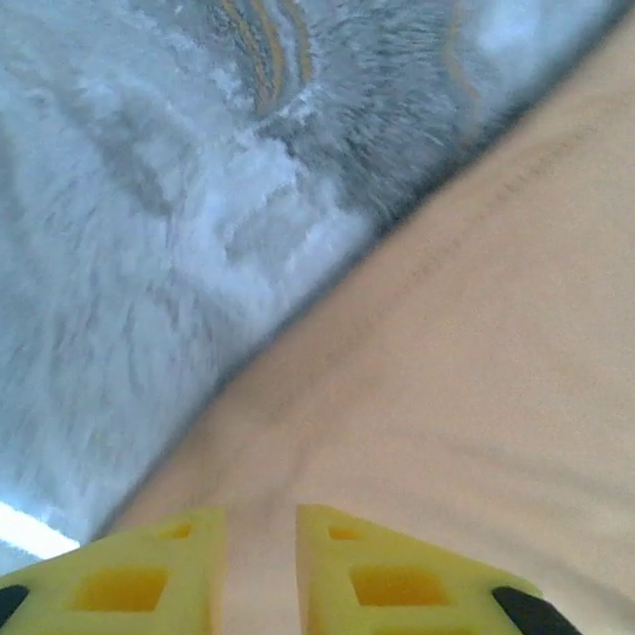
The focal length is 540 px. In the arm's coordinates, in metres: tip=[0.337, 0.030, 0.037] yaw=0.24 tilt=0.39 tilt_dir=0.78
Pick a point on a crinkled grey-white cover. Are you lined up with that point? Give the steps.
Crinkled grey-white cover: pixel (11, 276)
Spot straight below the gripper: (224, 474)
Gap right in the image ~ -0.037 m
Gap up in the image ~ 0.044 m
Image right, in the arm's axes = (cos(yaw), sin(yaw)) = (cos(0.24), sin(0.24)) = (0.971, 0.238)
Image up, in the arm's axes = (-sin(yaw), cos(yaw)) = (-0.238, 0.971)
Move = gap right * image right + gap up * image up = -0.037 * (0.971, 0.238) + 0.044 * (-0.238, 0.971) = (-0.046, 0.034) m
Goal = tip + move = (0.337, 0.030) + (-0.046, 0.034) = (0.291, 0.064) m
Length of the move = sqrt((-0.046)**2 + 0.034**2) = 0.057 m
Lined up (within 0.02 m)? 0.057 >= 0.02, so no
